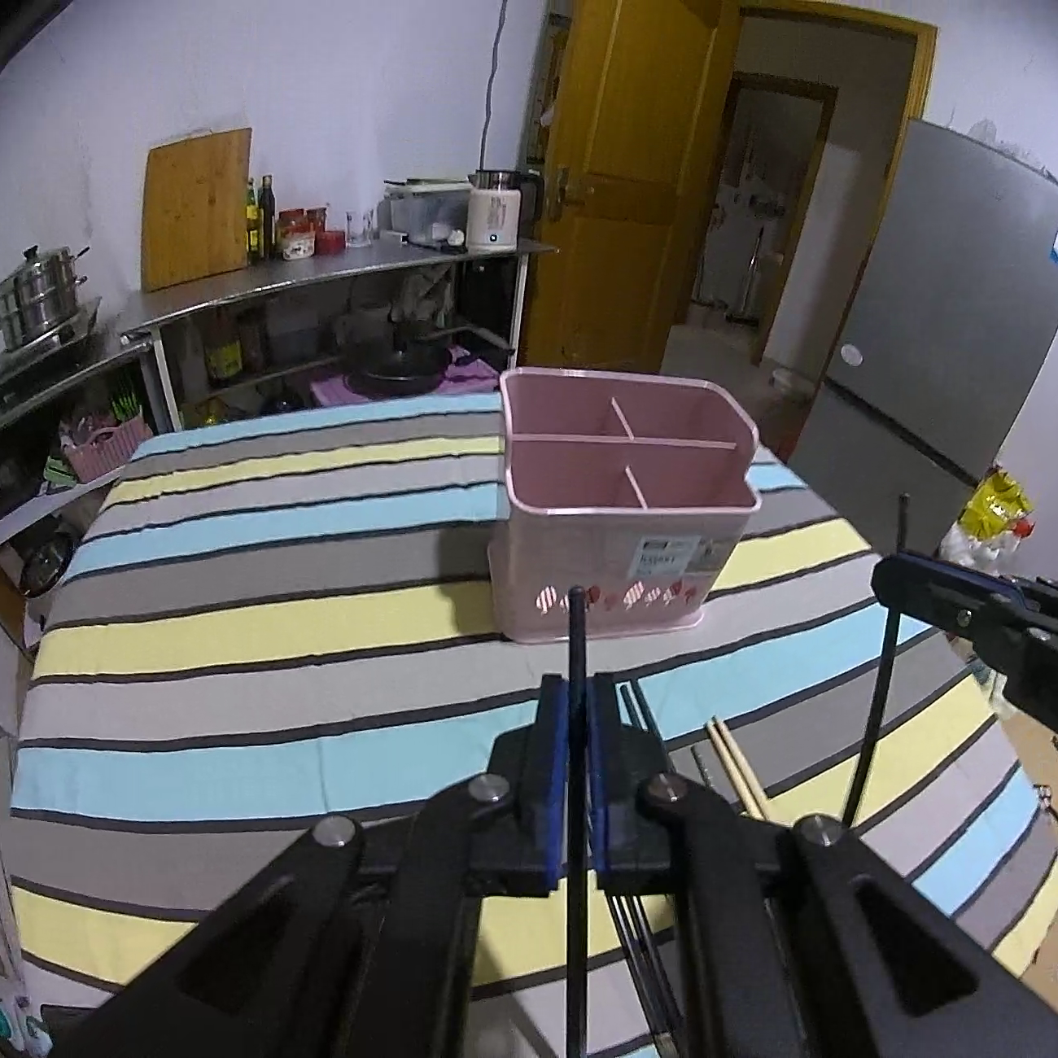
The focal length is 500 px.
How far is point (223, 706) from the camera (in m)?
0.237
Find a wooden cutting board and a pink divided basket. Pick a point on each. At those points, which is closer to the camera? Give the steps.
Wooden cutting board: pixel (203, 247), depth ≈ 87.1 cm
Pink divided basket: pixel (623, 479), depth ≈ 29.2 cm
Compare the depths: 29.2 < 87.1
Closer to the camera: pink divided basket
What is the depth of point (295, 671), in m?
0.267
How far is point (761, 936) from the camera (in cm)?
4.7
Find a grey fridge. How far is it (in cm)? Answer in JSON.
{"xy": [949, 291], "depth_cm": 75.8}
